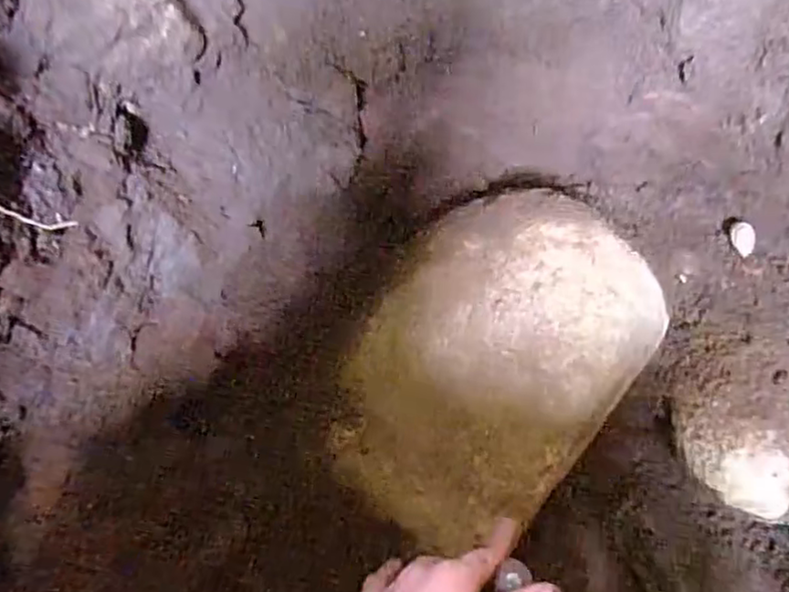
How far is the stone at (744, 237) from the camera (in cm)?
58.5
